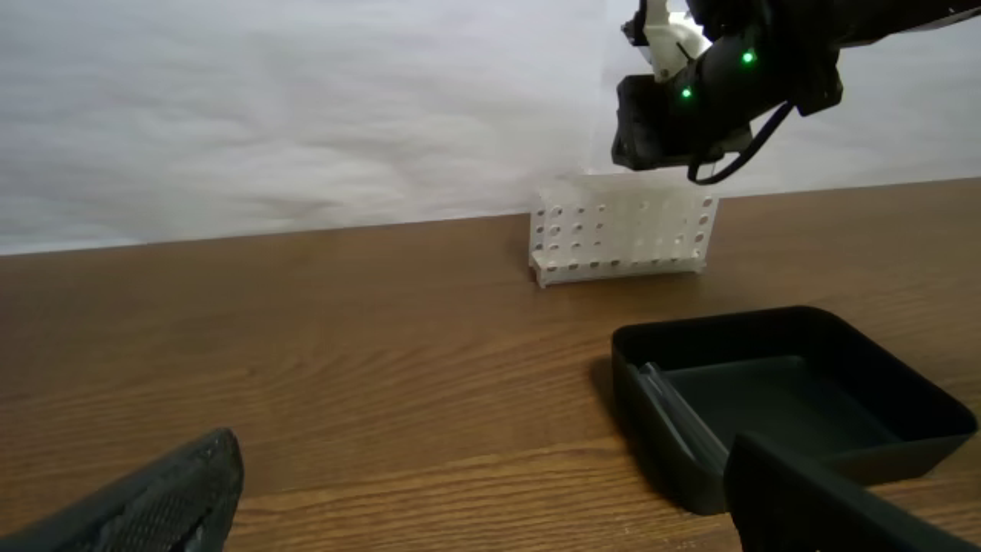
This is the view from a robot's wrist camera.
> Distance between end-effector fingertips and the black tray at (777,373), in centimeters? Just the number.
36.5
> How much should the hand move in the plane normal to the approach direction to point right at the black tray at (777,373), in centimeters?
right: 22.1, down: 16.0
